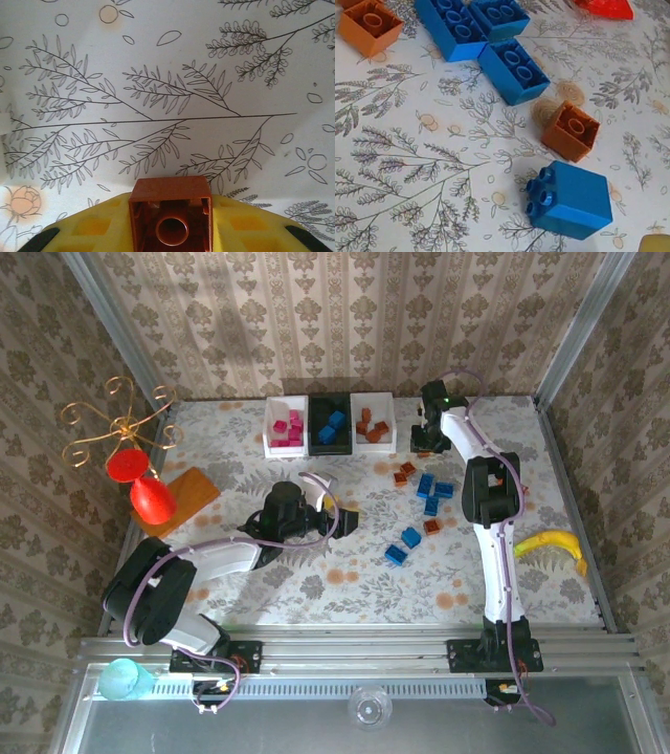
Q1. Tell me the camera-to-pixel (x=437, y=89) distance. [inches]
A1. ~11.9 in

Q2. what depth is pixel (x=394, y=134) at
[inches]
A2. ~10.4 in

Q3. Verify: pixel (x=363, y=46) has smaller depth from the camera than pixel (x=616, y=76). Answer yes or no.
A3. yes

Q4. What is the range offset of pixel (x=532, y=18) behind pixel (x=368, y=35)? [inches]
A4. ~5.8 in

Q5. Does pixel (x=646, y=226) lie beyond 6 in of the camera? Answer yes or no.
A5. yes

